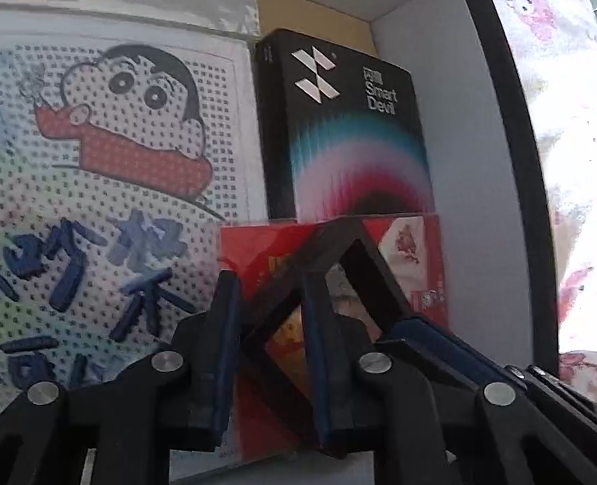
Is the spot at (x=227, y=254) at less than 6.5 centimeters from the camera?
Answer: No.
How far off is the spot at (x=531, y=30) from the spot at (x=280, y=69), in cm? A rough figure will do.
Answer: 38 centimeters.
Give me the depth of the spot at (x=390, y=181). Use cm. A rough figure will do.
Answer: 21 centimeters.
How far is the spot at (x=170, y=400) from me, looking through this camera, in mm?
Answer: 75 millimeters.
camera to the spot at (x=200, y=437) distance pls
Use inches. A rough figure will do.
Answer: 3 inches.
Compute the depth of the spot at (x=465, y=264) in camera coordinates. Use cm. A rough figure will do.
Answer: 22 centimeters.
